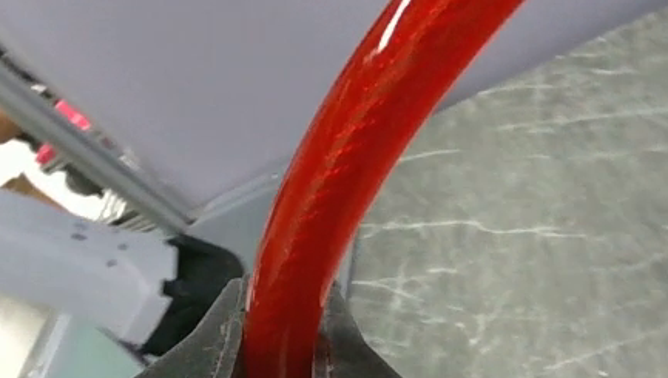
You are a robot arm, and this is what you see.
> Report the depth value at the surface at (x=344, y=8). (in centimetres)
61.7 centimetres
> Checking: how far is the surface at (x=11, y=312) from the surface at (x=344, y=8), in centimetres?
257.4 centimetres
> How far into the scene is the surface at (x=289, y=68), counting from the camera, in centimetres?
68.0 centimetres
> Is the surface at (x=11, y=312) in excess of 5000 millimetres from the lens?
No
